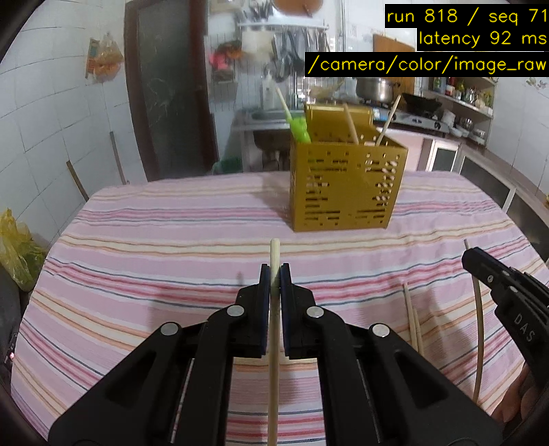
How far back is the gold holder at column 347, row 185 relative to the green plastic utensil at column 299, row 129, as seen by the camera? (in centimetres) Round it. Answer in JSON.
{"estimate_cm": 5}
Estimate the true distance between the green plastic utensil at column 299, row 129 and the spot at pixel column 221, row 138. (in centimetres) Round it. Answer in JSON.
{"estimate_cm": 139}
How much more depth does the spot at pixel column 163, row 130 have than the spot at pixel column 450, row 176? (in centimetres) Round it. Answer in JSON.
{"estimate_cm": 91}
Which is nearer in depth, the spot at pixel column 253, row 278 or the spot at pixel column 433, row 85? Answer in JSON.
{"estimate": "spot at pixel column 253, row 278"}
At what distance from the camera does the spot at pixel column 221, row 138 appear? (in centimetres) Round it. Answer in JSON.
{"estimate_cm": 144}
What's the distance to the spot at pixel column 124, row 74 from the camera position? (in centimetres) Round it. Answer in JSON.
{"estimate_cm": 99}
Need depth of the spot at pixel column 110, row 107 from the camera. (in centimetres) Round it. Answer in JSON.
{"estimate_cm": 111}
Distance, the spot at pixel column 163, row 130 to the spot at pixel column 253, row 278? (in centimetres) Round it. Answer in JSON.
{"estimate_cm": 157}
